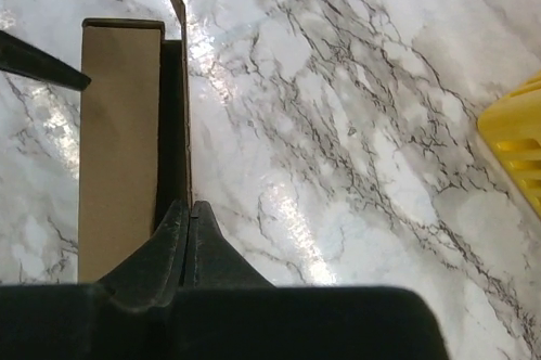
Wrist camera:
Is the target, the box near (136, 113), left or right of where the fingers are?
For the box near (136, 113), it's left.

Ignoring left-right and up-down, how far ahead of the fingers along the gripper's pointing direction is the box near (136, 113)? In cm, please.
Around 3.2 cm to go.

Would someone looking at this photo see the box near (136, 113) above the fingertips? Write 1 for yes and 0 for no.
1.

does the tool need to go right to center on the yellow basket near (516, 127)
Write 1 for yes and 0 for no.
1

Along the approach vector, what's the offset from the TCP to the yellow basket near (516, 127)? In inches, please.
Roughly 3.4 in.

